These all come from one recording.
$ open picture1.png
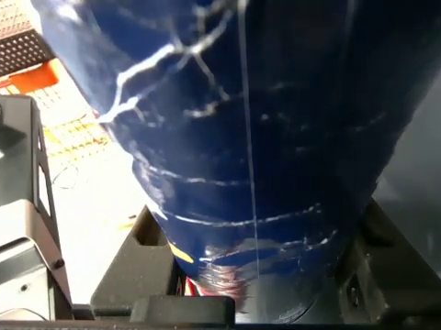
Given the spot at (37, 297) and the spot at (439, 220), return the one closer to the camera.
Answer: spot at (439, 220)
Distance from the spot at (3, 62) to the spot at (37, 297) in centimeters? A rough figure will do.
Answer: 45
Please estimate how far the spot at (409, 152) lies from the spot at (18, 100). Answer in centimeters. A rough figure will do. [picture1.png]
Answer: 51
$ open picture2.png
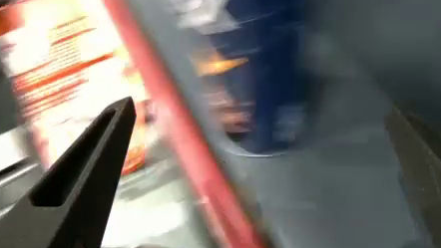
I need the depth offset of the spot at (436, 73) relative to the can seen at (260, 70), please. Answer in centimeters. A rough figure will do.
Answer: 9
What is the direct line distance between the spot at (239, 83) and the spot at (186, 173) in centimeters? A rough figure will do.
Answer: 12
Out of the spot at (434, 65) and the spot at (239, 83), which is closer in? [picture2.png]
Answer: spot at (239, 83)
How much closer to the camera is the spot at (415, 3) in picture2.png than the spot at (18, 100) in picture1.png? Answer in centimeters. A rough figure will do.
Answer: 17
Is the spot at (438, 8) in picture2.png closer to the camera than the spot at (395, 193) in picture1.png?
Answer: no
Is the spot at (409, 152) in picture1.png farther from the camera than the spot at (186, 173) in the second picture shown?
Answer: no
